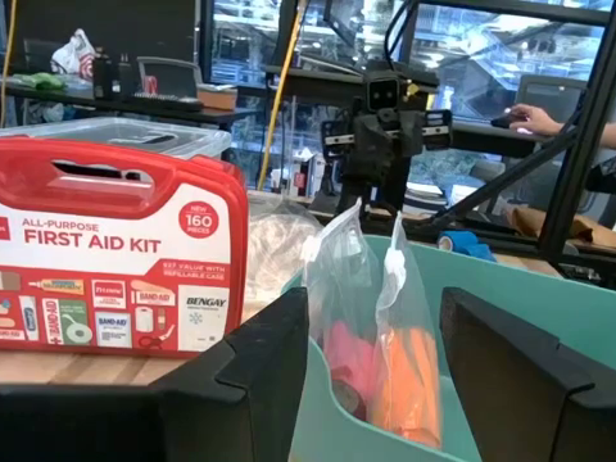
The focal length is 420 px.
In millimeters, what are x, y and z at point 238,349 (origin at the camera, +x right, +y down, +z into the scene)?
(-12, 20, 71)

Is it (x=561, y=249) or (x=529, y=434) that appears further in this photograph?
(x=561, y=249)

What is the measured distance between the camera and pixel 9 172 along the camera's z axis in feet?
1.013

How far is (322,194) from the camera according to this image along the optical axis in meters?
0.874

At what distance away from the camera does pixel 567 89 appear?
151.5cm

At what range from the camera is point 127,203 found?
12.49 inches

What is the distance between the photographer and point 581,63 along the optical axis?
10.049 ft

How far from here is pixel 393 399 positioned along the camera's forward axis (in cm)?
24.3

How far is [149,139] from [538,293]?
0.453m

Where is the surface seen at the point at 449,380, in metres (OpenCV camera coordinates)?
(0.130, 0.137, 0.373)

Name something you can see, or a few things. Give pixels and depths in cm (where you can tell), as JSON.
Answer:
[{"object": "bandage", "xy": [407, 377], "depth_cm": 24.7}, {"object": "clear plastic bag", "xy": [380, 302]}]

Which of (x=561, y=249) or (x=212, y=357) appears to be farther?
(x=561, y=249)

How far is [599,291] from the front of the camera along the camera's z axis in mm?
318

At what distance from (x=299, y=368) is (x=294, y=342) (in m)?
0.010

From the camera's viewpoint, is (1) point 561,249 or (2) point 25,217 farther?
(1) point 561,249

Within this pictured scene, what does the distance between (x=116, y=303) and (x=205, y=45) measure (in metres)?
3.404

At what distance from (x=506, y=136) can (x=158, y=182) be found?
3.230 feet

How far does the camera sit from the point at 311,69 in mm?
1133
